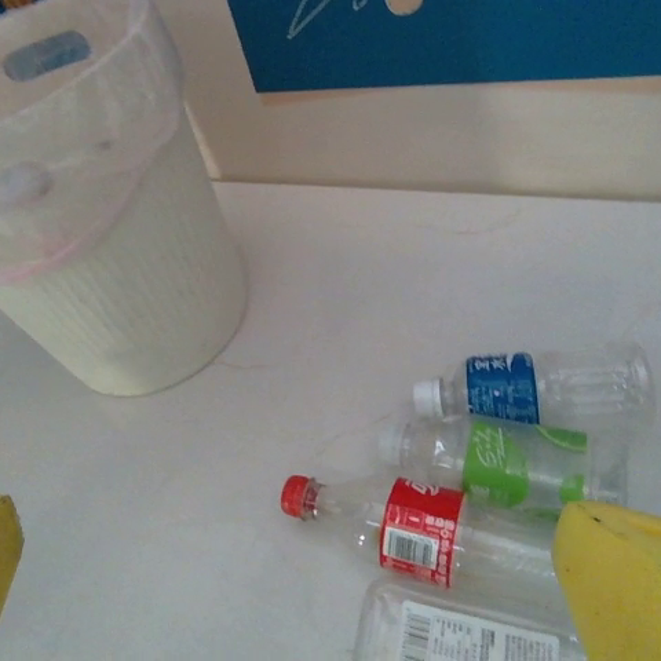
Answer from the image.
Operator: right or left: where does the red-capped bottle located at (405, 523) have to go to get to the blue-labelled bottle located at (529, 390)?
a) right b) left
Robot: a
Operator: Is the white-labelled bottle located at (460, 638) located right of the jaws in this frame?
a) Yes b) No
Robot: a
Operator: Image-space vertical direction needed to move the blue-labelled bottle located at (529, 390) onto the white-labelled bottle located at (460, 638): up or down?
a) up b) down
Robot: b
